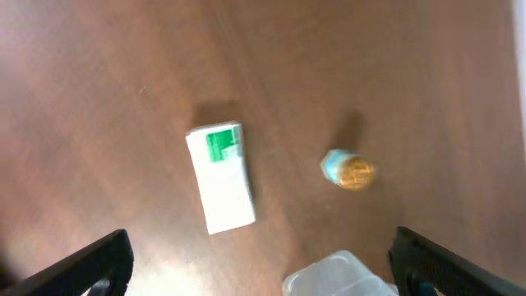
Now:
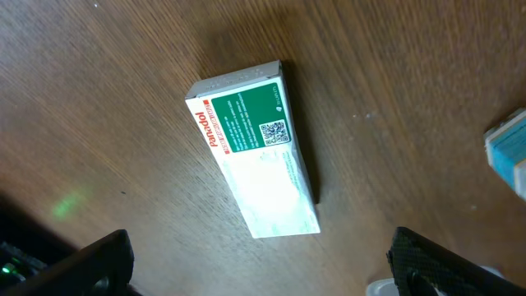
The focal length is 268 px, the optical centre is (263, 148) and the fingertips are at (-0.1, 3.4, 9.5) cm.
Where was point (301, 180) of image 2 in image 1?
[245, 184]
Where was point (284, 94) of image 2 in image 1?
[241, 132]
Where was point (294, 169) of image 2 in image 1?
[241, 176]
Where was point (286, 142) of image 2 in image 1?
[238, 157]
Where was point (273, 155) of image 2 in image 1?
[231, 165]
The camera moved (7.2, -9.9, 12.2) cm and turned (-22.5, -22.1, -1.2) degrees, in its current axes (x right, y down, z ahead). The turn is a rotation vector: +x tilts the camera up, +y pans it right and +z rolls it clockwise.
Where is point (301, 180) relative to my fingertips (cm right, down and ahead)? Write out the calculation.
Match in image 1: (245, 184)
Lens distortion: small
With the camera's turn undone = (245, 184) rotated by (22.5, 22.1, 1.2) degrees = (354, 75)
Parallax in y = 75 - 180 = -105 px
Pixels from centre = 75 - 148 = -73 px
Depth = (focal length * move down - pixels from centre * move ahead) / parallax = (268 * (-9.9) - (-73) * 12.2) / (-105) = (-2653.2 - (-890.6)) / (-105) = -1762.6 / (-105) = 16.8 cm
Right of the camera = (x - centre x) * depth / focal length = (301 - 263) * 16.8 / 268 = 2.4 cm
Down from the camera = (y - centre y) * depth / focal length = (180 - 148) * 16.8 / 268 = 2.0 cm
Offset = (right, down, depth) - fingertips = (2.4, 2.0, 16.8) - (-0.1, 3.4, 9.5) = (2.5, -1.4, 7.3) cm
Would the fingertips close on that exact spot? no
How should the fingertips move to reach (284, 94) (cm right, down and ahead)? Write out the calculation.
Match in image 1: (241, 132)
Lens distortion: small
With the camera's turn undone = (241, 132) rotated by (22.5, 22.1, 1.2) degrees = (354, 13)
Parallax in y = 13 - 94 = -81 px
Pixels from centre = 13 - 148 = -135 px
Depth = (focal length * move down - pixels from centre * move ahead) / parallax = (268 * (-9.9) - (-135) * 12.2) / (-81) = (-2653.2 - (-1647)) / (-81) = -1006.2 / (-81) = 12.4 cm
Right of the camera = (x - centre x) * depth / focal length = (284 - 263) * 12.4 / 268 = 1.0 cm
Down from the camera = (y - centre y) * depth / focal length = (94 - 148) * 12.4 / 268 = -2.5 cm
Offset = (right, down, depth) - fingertips = (1.0, -2.5, 12.4) - (-0.1, 3.4, 9.5) = (1.1, -5.9, 2.9) cm
Would the fingertips close on that exact spot? no
